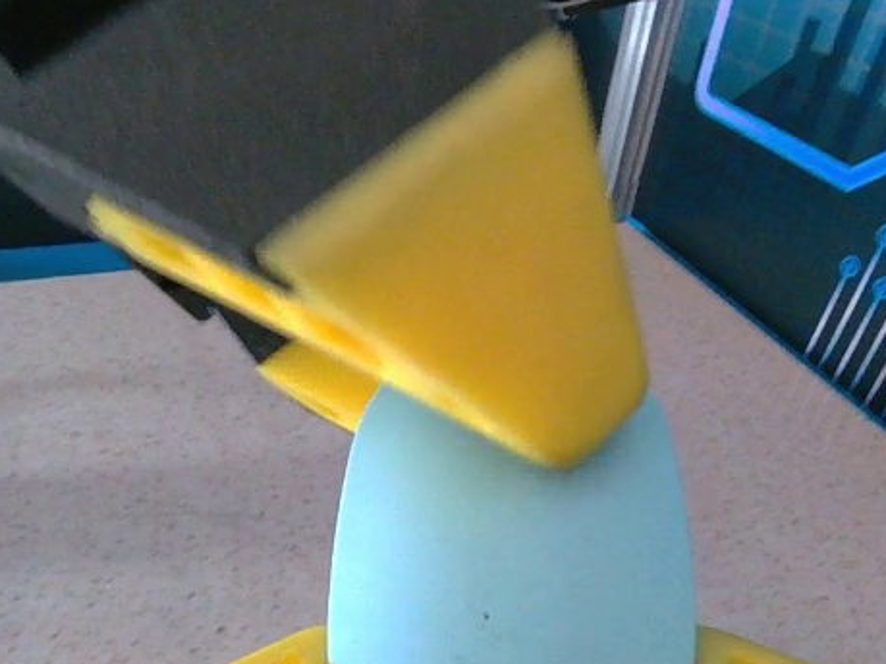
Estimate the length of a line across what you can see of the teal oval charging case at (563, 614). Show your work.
True span ≈ 3.9 cm
Edge pixels: (328, 609), (695, 617)
Span in the image = √((695 − 328)² + (617 − 609)²) = 367 px
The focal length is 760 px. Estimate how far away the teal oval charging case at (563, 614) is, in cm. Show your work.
Depth = focal length × true span ÷ span in the image = 760 × 3.9 ÷ 367 = 8.1 cm
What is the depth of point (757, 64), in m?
0.700
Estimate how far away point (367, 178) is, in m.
0.067
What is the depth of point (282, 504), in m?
0.456
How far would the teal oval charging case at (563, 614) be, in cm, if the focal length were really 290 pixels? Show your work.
Depth = focal length × true span ÷ span in the image = 290 × 3.9 ÷ 367 = 3.1 cm
